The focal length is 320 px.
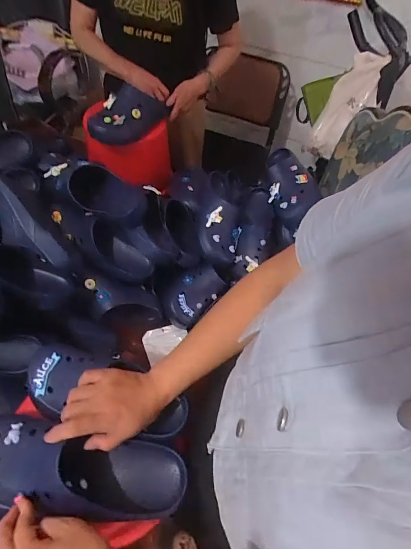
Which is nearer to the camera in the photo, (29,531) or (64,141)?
(29,531)

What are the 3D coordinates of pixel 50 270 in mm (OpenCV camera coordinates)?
(-350, -9, 733)

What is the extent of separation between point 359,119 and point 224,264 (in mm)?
504

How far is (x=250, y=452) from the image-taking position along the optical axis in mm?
250

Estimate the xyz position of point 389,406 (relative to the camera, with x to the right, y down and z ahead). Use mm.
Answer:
(98, 71, 173)

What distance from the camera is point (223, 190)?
900mm

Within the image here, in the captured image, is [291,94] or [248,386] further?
[291,94]

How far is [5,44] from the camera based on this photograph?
187.8 centimetres

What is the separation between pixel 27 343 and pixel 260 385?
586 mm

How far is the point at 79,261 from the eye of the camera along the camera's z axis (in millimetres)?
729

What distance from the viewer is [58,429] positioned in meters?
0.400

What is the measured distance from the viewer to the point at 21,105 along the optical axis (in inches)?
69.28

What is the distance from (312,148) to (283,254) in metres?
0.969

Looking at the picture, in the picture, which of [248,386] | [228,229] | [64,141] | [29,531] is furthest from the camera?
[64,141]

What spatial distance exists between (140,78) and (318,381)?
3.287 ft

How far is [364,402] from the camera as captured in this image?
0.184 meters

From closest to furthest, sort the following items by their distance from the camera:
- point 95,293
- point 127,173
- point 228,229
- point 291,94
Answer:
point 95,293 → point 228,229 → point 127,173 → point 291,94

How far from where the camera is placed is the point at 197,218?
0.953 m

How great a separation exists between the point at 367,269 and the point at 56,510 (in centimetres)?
45.6

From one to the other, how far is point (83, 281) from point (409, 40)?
148.3cm

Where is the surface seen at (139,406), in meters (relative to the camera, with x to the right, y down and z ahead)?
(-0.087, 0.175, 0.430)

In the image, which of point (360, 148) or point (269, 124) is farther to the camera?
point (269, 124)

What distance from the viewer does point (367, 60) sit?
1.030m
